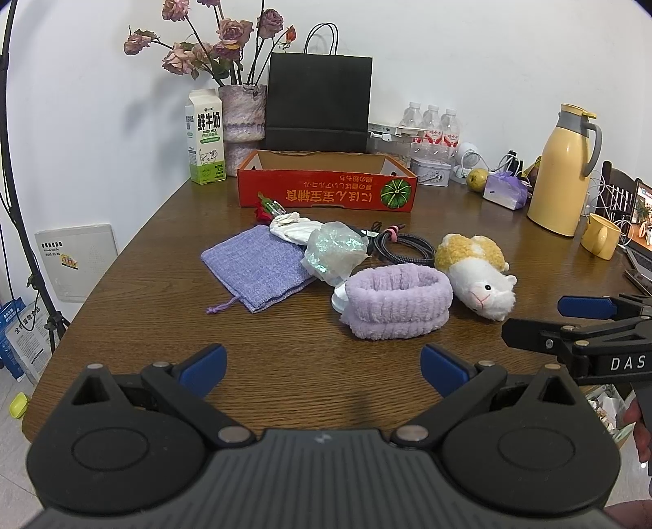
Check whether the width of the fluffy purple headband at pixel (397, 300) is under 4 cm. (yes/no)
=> no
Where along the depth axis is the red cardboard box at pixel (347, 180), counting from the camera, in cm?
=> 51.5 cm.
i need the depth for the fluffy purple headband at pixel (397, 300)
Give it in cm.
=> Depth: 23.7 cm.
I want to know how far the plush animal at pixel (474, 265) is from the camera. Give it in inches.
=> Roughly 11.6 in from the viewpoint.
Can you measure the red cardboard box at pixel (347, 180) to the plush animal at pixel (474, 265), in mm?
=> It comes to 292 mm.
